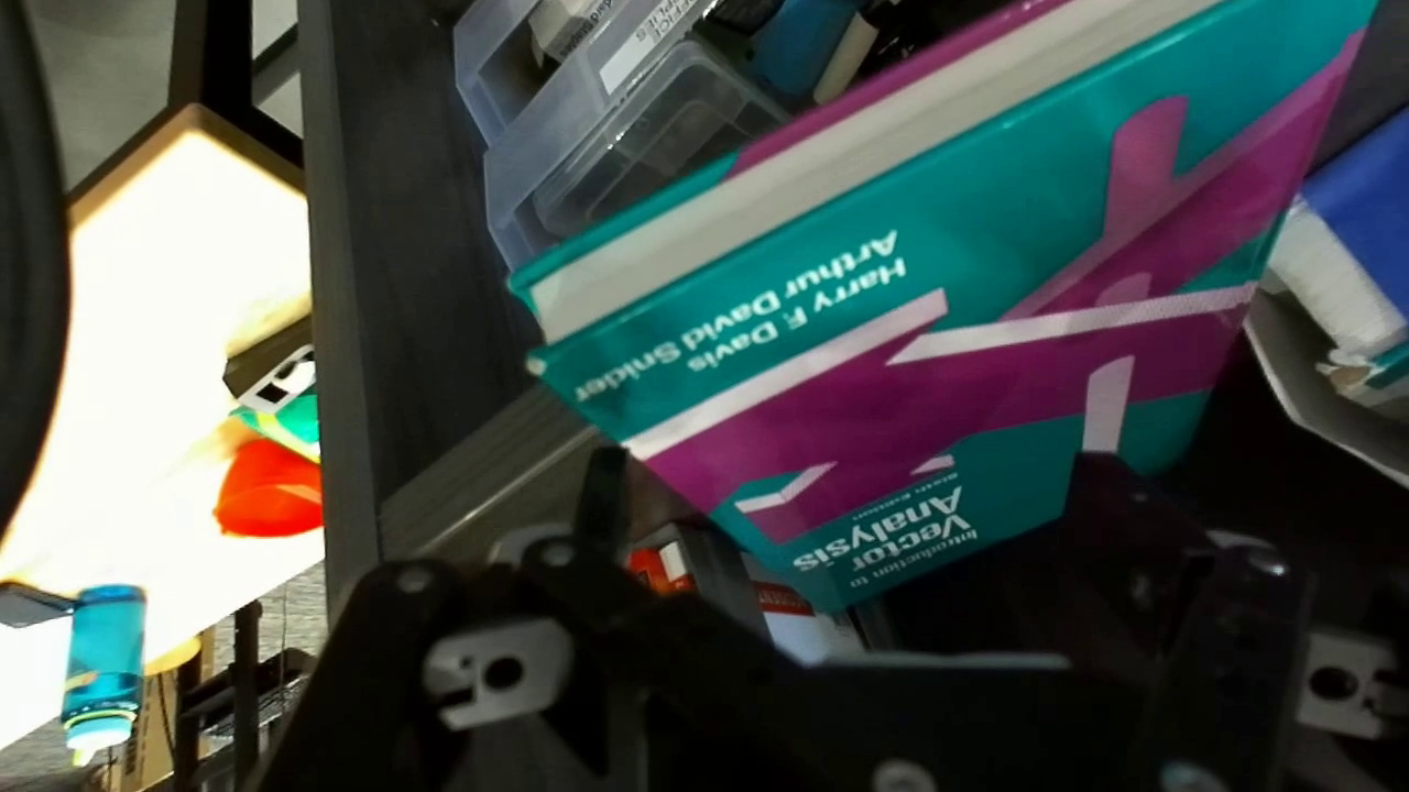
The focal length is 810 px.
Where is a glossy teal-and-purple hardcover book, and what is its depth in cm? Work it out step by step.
Pixel: (936, 275)
Endpoints: (649, 466), (1333, 105)
Size in pixels = √((1333 - 649)² + (466 - 105)²) = 773 px
True size ≈ 15.4 cm
Depth = focal length · true size / size in pixels = 810 · 15.4 / 773 = 16.1 cm
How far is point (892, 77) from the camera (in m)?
0.142
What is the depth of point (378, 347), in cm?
28.8
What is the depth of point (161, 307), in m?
0.783
